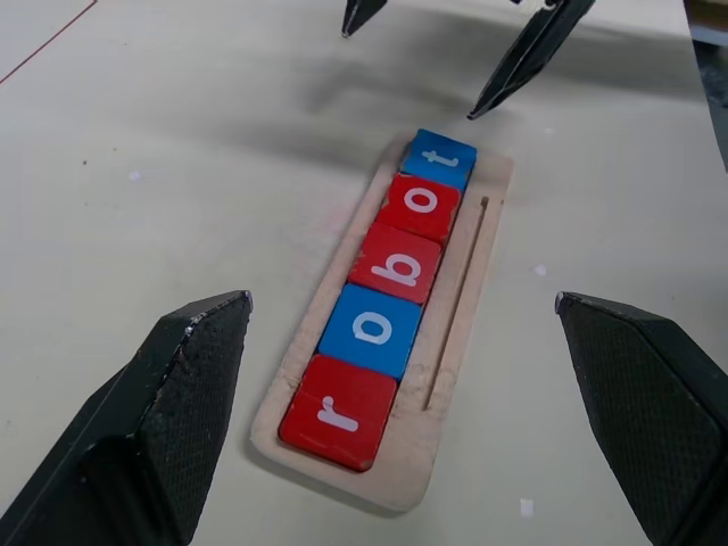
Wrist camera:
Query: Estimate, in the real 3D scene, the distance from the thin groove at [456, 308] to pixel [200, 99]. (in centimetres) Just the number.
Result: 16.3
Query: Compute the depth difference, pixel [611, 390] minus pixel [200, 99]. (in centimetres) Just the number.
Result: -14.3
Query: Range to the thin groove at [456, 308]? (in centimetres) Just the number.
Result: 17.3
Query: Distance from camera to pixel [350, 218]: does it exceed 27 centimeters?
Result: No.
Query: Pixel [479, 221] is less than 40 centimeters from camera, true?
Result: Yes.
